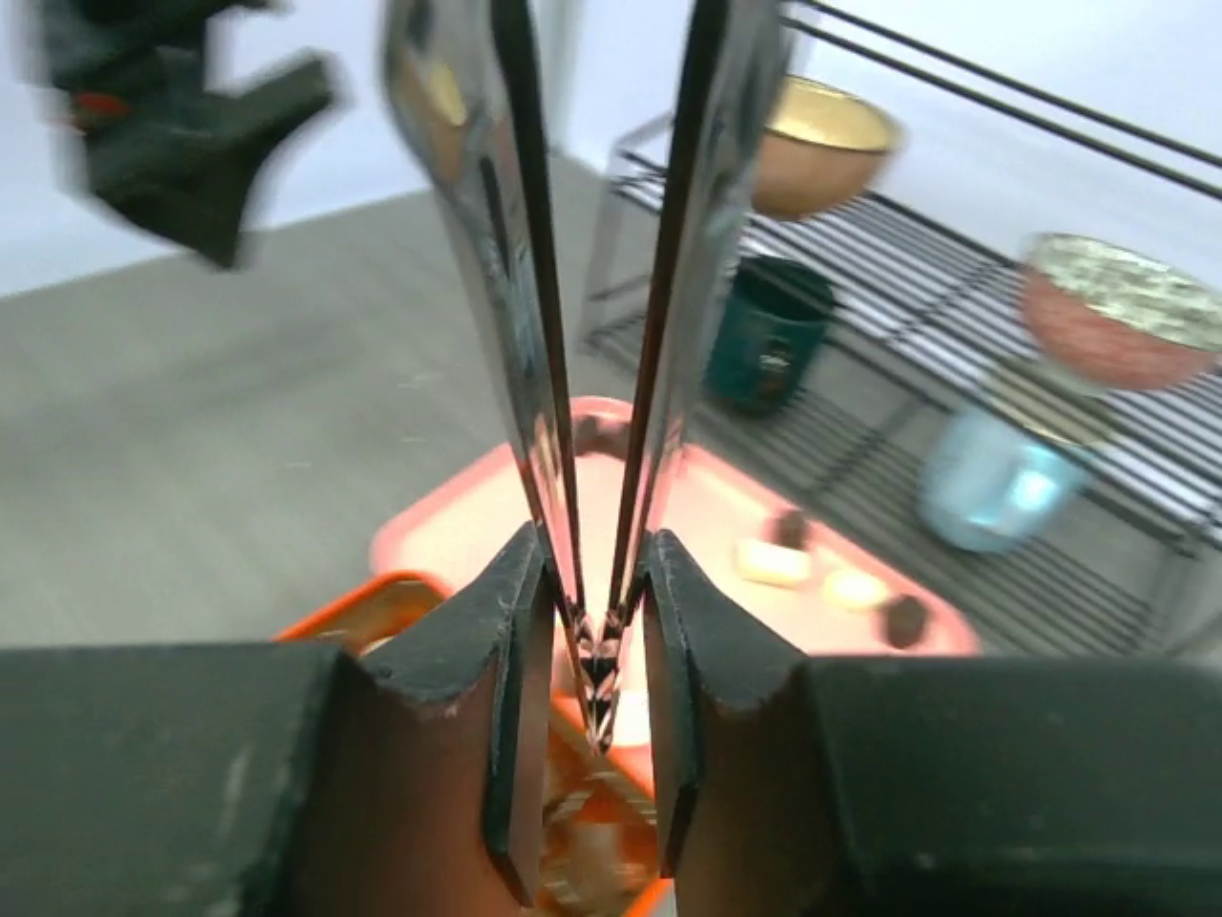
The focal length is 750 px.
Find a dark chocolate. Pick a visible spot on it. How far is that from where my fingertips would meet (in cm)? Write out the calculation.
Where the fingertips would meet: pixel (599, 548), depth ≈ 14.9 cm
Dark chocolate: pixel (905, 616), depth ≈ 43.9 cm
Forward = object depth - fingertip depth = 43.9 - 14.9 = 29.0 cm
Right of the fingertips ≈ 17.5 cm
Down from the fingertips ≈ 7.5 cm
Total distance = sqrt(forward^2 + right^2 + down^2) = sqrt(29.0^2 + 17.5^2 + 7.5^2) = 34.7 cm
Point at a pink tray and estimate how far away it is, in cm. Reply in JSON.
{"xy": [451, 533], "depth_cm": 44.4}
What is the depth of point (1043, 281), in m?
0.383
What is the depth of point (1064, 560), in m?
0.513
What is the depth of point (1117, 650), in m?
0.461
